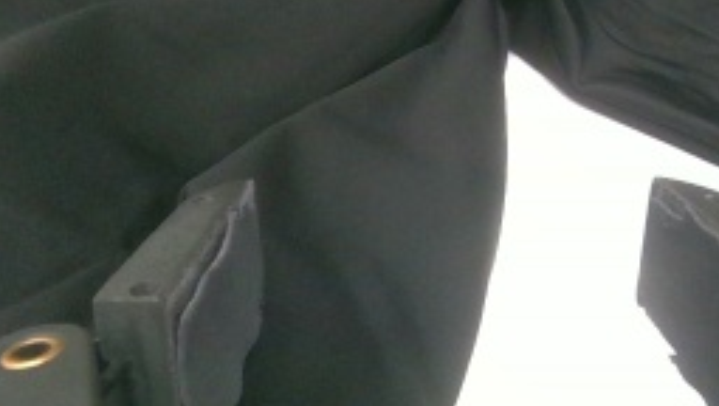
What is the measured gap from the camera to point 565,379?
15.8 cm

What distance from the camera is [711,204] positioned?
0.08 metres

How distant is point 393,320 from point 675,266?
0.233 feet

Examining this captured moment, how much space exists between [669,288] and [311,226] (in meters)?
0.09

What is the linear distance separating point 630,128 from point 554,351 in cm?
9.1

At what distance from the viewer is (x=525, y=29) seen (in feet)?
0.77

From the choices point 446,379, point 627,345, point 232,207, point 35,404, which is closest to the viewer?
point 35,404

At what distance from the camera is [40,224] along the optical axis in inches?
6.09

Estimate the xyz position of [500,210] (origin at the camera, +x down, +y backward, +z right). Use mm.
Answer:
(2, -172, 40)

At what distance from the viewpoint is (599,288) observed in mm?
172

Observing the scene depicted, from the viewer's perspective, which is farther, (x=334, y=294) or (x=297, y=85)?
(x=297, y=85)

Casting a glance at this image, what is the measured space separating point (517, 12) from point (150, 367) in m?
0.21

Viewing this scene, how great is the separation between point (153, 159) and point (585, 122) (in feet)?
0.46

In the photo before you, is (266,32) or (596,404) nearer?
(596,404)

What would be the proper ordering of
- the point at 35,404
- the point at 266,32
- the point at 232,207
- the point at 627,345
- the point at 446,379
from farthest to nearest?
the point at 266,32 → the point at 627,345 → the point at 446,379 → the point at 232,207 → the point at 35,404

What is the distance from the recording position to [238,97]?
0.19 metres

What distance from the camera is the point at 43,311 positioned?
0.14 metres

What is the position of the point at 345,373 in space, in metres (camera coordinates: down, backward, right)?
(0.036, -0.131, -0.003)

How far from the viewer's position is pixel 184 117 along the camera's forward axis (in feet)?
0.60

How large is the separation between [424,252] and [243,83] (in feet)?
0.26

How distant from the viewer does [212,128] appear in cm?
18.2

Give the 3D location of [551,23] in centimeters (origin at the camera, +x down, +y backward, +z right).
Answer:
(-7.0, -23.3, 7.5)

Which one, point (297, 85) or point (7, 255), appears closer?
point (7, 255)
